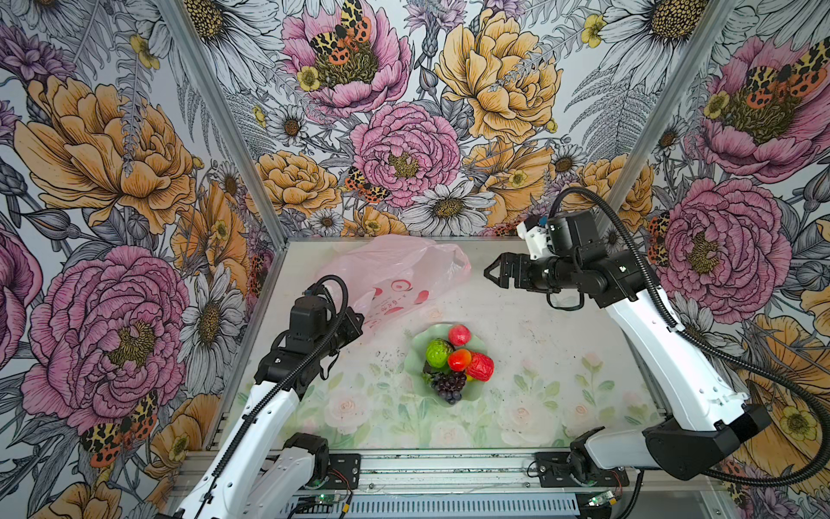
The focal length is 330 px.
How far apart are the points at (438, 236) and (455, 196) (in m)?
0.20
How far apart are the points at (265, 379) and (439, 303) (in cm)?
61.8
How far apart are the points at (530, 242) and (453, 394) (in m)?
0.40
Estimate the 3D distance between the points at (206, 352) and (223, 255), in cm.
26.7
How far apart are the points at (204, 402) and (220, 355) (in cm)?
12.2
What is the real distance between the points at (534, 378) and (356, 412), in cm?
48.1
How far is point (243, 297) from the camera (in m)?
1.03
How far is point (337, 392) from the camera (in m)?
0.88
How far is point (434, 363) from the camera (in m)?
0.83
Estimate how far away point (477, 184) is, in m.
1.11
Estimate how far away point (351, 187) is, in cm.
111.9
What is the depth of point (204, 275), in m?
0.85
